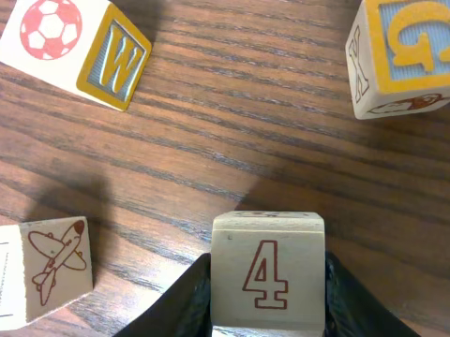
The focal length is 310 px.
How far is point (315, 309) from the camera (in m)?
0.080
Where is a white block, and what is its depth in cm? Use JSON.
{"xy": [27, 258], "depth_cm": 8.9}
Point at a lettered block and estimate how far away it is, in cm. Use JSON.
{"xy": [267, 265], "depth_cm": 8.1}
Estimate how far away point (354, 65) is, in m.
0.102
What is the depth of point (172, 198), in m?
0.116
